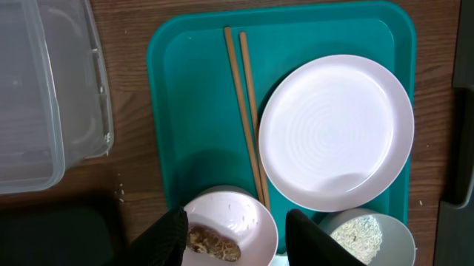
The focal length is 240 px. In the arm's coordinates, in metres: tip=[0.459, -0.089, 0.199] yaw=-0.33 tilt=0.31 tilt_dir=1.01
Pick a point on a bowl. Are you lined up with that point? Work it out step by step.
Bowl: pixel (224, 210)
Going straight down, the gripper lands at: (225, 136)
Gap right in the picture ≈ -0.001 m
Gap up in the picture ≈ -0.092 m
Picture right, in the arm's axes = (cos(yaw), sin(yaw)) = (cos(-0.33), sin(-0.33)) = (0.946, -0.324)
Picture up, in the arm's axes = (-sin(yaw), cos(yaw)) = (0.324, 0.946)
Move = gap right × picture right + gap up × picture up = -0.001 × (0.946, -0.324) + (-0.092) × (0.324, 0.946) = (-0.031, -0.087) m
Target = tip + move = (0.459, -0.089) + (-0.031, -0.087) = (0.428, -0.176) m
Length of the move = √((-0.031)² + (-0.087)²) = 0.092 m
Lined up (within 0.02 m)? 0.092 ≥ 0.02, so no
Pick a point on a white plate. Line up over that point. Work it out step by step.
White plate: pixel (338, 123)
Going straight down, the gripper lands at: (225, 136)
Gap right in the picture ≈ 0.137 m
Gap up in the picture ≈ 0.017 m
Picture right, in the arm's axes = (cos(yaw), sin(yaw)) = (cos(-0.33), sin(-0.33)) = (0.946, -0.324)
Picture up, in the arm's axes = (-sin(yaw), cos(yaw)) = (0.324, 0.946)
Move = gap right × picture right + gap up × picture up = 0.137 × (0.946, -0.324) + 0.017 × (0.324, 0.946) = (0.135, -0.028) m
Target = tip + move = (0.459, -0.089) + (0.135, -0.028) = (0.594, -0.117) m
Length of the move = √(0.135² + (-0.028)²) = 0.138 m
Lined up already (within 0.02 m)? 0.138 ≥ 0.02, so no
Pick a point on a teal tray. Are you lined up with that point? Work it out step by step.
Teal tray: pixel (297, 34)
Going straight down, the gripper lands at: (225, 136)
Gap right in the picture ≈ 0.082 m
Gap up in the picture ≈ 0.120 m
Picture right, in the arm's axes = (cos(yaw), sin(yaw)) = (cos(-0.33), sin(-0.33)) = (0.946, -0.324)
Picture up, in the arm's axes = (-sin(yaw), cos(yaw)) = (0.324, 0.946)
Move = gap right × picture right + gap up × picture up = 0.082 × (0.946, -0.324) + 0.120 × (0.324, 0.946) = (0.116, 0.087) m
Target = tip + move = (0.459, -0.089) + (0.116, 0.087) = (0.575, -0.002) m
Length of the move = √(0.116² + 0.087²) = 0.145 m
Lined up (within 0.02 m)? 0.145 ≥ 0.02, so no
